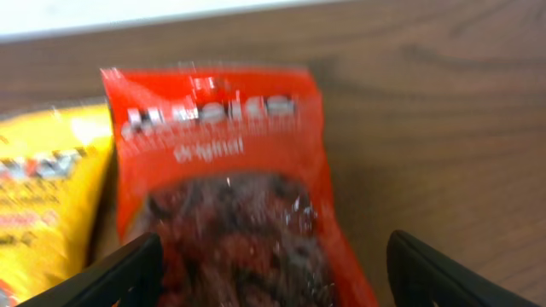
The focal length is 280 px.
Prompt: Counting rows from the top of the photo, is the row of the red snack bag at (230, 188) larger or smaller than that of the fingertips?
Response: smaller

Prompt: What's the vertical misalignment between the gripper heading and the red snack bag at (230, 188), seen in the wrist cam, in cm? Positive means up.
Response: 1.0

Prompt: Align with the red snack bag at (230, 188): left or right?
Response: left

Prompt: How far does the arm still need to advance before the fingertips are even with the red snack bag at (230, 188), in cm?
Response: 2.6

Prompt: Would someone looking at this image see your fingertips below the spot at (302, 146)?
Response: yes

